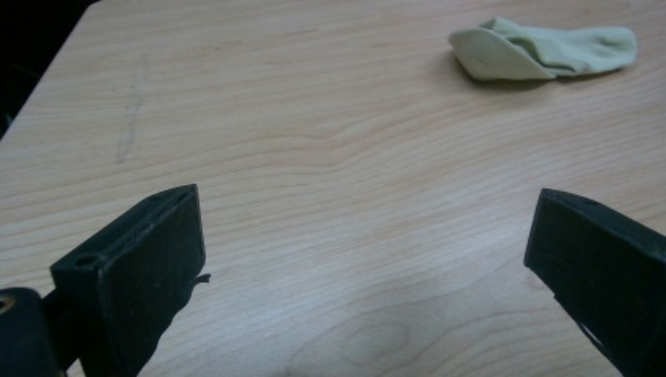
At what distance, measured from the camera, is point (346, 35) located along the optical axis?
30.9 centimetres

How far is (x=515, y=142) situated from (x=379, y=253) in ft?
0.362

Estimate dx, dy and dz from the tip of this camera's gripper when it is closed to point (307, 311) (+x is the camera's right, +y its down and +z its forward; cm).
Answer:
(-2.0, 4.0, 1.8)

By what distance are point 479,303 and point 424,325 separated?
2.4 cm

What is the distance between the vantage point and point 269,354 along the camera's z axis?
0.398 ft

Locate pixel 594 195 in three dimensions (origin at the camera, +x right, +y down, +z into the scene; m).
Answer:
(0.126, 0.003, 0.163)

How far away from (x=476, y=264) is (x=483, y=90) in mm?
141

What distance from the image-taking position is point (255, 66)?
0.276m

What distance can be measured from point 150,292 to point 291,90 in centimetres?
20.2

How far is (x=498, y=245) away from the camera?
147 millimetres

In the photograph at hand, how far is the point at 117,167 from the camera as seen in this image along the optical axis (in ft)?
0.651

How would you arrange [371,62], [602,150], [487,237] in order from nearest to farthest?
[487,237]
[602,150]
[371,62]

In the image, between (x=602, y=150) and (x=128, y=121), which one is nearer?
(x=602, y=150)

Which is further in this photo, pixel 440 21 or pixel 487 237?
pixel 440 21

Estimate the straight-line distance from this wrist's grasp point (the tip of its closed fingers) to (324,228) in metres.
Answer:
0.048

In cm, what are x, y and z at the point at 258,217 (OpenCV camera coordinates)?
(-3.6, 1.4, 16.6)

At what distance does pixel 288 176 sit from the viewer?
7.25 inches

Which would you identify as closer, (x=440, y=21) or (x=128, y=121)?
(x=128, y=121)

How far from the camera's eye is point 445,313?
128mm

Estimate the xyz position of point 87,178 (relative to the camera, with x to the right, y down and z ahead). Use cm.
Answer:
(-14.0, -0.6, 19.3)

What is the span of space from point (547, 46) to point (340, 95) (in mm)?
154

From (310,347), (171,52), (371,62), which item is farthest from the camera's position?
(171,52)

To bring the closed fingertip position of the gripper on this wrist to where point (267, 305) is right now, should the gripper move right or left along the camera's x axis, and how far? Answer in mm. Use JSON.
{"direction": "left", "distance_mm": 35}

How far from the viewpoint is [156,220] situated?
0.071 meters

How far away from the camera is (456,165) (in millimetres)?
183

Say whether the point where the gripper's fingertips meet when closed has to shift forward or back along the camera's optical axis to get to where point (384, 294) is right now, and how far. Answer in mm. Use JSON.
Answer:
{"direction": "forward", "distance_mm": 21}

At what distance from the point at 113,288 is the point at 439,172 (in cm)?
15.6
